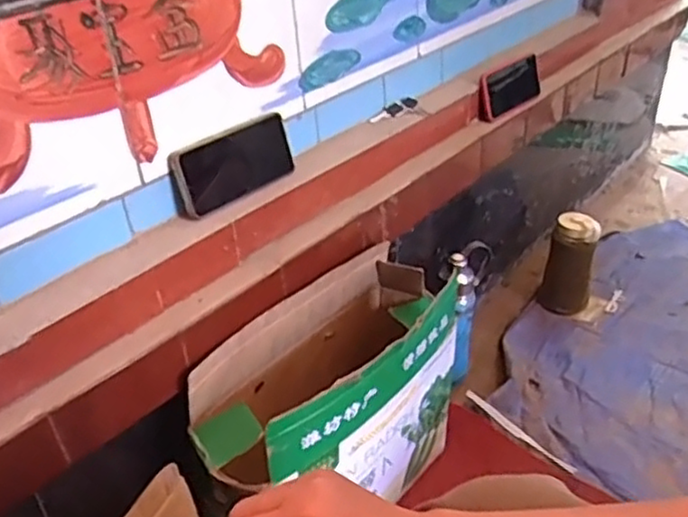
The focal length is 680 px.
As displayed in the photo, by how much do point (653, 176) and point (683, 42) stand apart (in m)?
0.926

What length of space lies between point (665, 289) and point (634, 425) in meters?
0.387

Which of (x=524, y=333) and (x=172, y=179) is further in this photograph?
(x=524, y=333)

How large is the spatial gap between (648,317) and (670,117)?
91.6 cm

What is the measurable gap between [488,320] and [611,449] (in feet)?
1.205

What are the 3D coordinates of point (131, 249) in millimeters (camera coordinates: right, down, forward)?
(-222, -10, 713)

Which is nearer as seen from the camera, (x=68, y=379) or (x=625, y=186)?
(x=68, y=379)

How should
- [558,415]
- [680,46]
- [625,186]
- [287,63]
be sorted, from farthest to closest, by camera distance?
[680,46]
[625,186]
[558,415]
[287,63]

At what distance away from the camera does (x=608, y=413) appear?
108.7 cm

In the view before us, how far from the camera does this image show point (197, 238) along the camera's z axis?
741 millimetres

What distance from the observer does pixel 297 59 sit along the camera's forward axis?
0.819 metres

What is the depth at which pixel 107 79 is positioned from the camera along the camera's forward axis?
25.32 inches

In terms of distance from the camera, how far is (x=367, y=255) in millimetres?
908

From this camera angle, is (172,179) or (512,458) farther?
(512,458)

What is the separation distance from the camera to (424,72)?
3.363 ft

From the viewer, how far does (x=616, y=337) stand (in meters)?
1.238

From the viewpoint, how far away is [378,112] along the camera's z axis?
966 mm

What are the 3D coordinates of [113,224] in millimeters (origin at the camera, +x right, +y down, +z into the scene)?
(-236, -35, 701)

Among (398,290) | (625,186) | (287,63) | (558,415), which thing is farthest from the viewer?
(625,186)

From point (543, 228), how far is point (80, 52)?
3.897 feet

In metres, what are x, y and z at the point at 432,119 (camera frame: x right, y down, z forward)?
(0.129, -0.203, 1.001)

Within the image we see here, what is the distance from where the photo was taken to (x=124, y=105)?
2.185ft

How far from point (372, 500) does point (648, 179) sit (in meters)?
1.510
